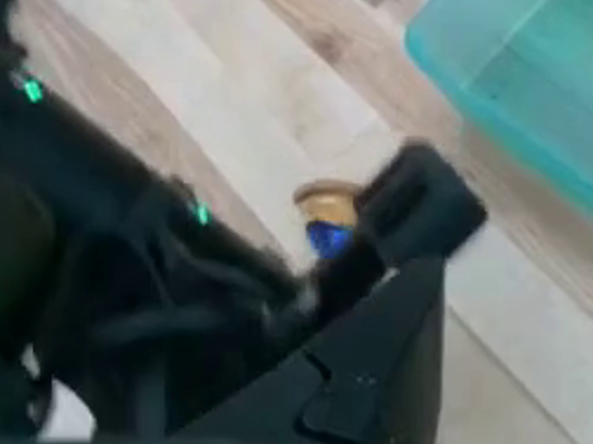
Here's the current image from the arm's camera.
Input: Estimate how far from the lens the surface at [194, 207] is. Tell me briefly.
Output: The surface at [194, 207] is at a depth of 24.6 centimetres.
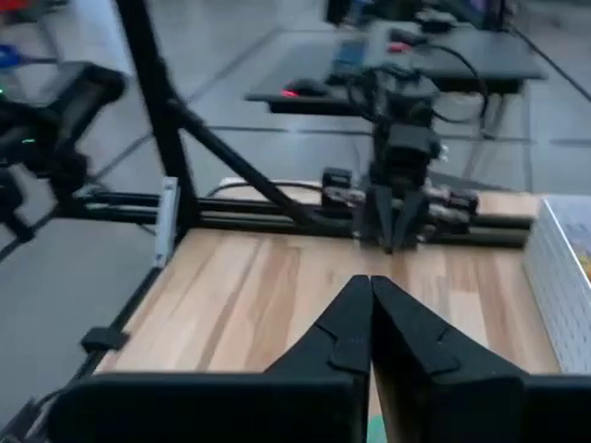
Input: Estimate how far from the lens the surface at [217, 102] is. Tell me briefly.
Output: The surface at [217, 102] is at a depth of 372.0 centimetres.
